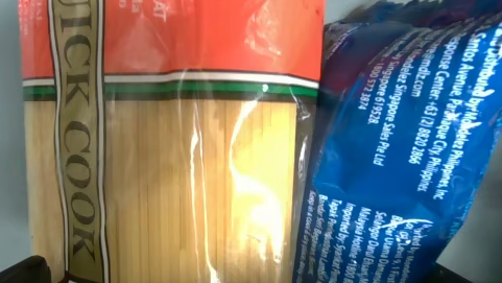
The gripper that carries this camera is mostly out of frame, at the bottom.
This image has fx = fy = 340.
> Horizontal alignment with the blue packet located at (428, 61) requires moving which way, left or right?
Right for the blue packet located at (428, 61).
